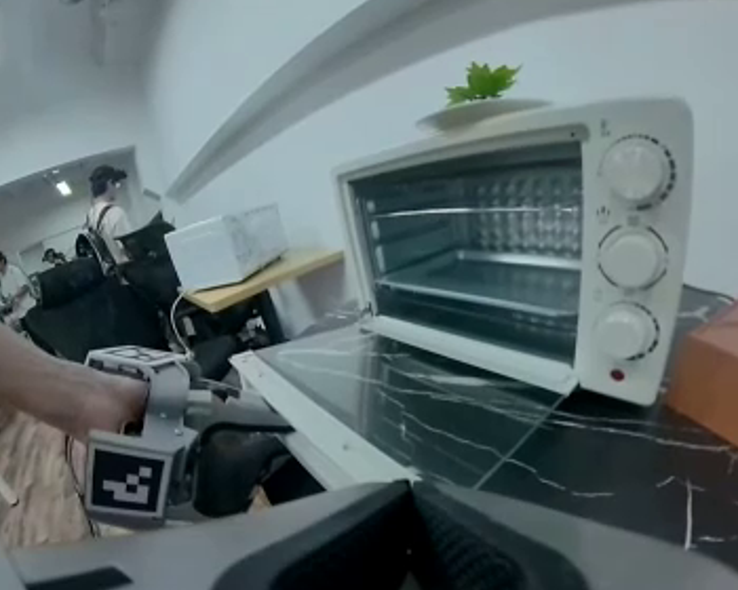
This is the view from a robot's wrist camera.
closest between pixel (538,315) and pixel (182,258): pixel (538,315)
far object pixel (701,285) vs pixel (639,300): pixel (701,285)
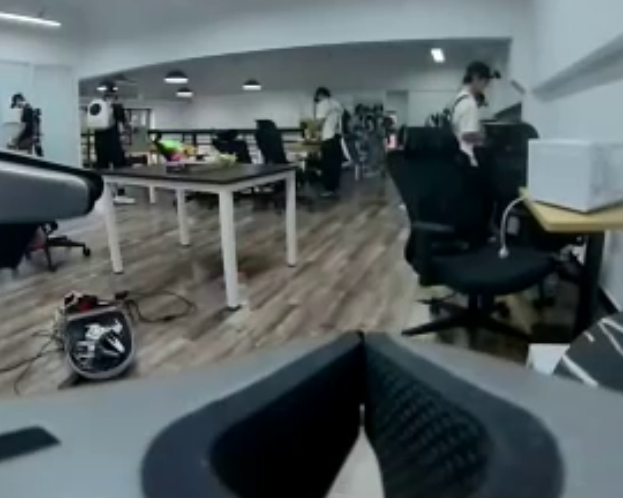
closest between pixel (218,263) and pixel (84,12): pixel (218,263)
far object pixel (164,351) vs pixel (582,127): pixel (582,127)
